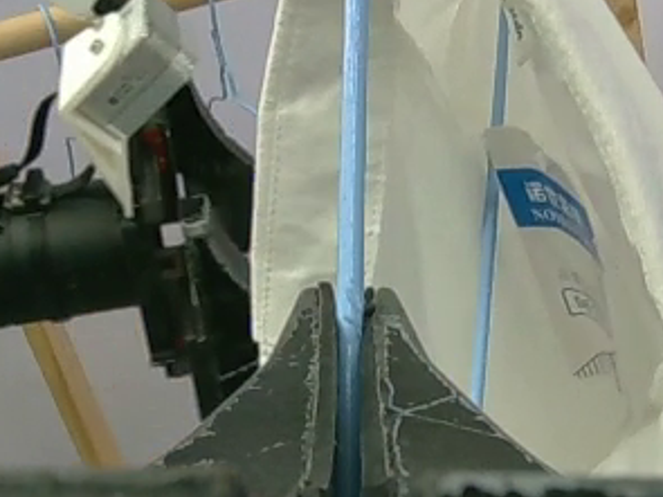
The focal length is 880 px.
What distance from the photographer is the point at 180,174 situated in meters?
0.390

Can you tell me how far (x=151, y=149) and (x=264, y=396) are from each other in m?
0.253

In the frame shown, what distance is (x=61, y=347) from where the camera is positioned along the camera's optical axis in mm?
747

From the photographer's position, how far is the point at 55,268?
350mm

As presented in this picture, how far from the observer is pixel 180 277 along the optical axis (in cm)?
34.1

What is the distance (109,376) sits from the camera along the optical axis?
102.9 cm

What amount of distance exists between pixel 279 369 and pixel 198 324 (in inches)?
9.54

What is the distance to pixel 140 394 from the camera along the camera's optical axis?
1.057 meters

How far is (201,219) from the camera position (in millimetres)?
325

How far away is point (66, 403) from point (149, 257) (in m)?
0.453

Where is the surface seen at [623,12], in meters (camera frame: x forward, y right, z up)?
(0.647, 0.221, 0.178)

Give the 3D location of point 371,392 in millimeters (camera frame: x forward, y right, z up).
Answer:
(97, 5, -16)

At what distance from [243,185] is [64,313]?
9.7 centimetres

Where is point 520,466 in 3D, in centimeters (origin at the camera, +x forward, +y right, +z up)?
(7.6, 1.6, -1.9)

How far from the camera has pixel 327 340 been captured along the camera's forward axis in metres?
0.114

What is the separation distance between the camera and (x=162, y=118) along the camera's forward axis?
1.123 feet
